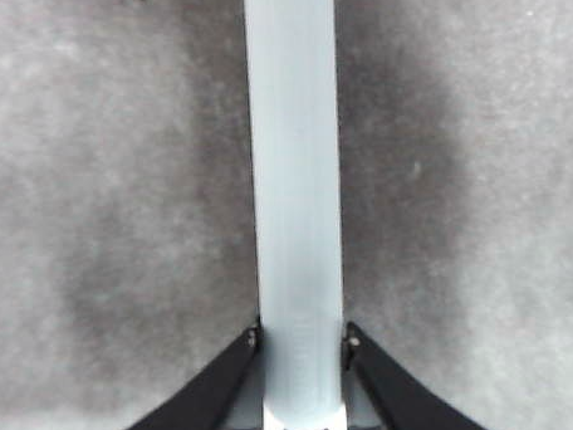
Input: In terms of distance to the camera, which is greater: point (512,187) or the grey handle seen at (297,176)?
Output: point (512,187)
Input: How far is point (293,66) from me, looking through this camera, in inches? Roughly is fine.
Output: 4 inches
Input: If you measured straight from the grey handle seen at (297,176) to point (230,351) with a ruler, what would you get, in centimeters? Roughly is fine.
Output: 4 centimeters
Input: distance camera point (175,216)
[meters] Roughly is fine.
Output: 0.14 meters
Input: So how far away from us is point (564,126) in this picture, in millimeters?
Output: 141 millimeters
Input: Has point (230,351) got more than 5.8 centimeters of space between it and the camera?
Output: yes
